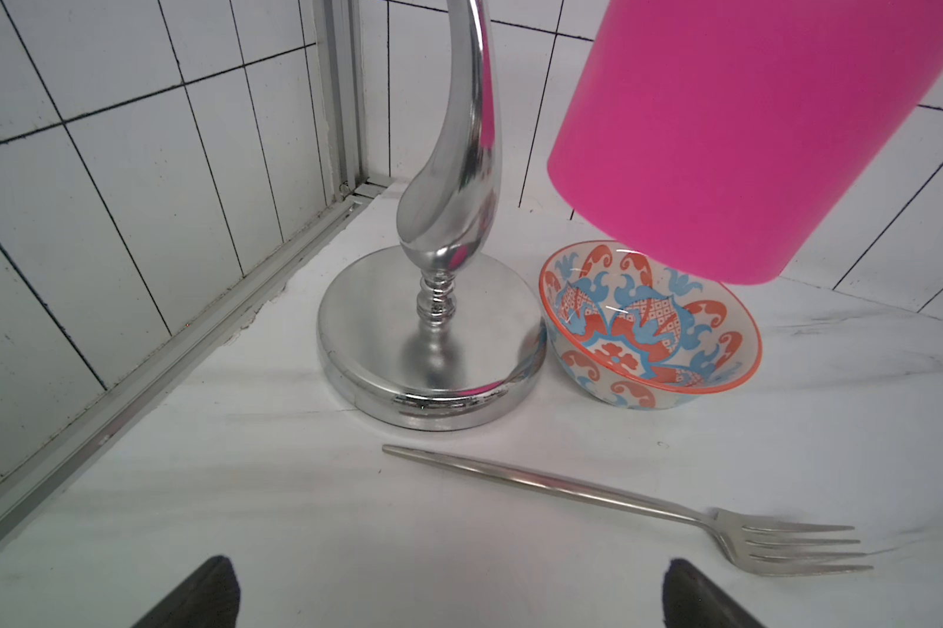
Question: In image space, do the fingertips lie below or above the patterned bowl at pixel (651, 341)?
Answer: Below.

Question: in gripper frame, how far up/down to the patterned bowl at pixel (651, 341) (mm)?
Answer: 27 down

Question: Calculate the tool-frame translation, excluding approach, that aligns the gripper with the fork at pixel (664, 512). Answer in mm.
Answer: 103 right, then 65 down

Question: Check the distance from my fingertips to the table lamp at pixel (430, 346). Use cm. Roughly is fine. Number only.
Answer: 15

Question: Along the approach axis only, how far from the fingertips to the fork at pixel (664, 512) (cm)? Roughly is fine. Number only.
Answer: 8

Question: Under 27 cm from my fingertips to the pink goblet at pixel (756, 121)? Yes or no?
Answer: Yes.

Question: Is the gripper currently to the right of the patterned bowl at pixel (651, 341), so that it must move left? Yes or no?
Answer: No.

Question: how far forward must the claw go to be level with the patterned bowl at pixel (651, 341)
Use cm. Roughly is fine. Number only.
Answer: 18

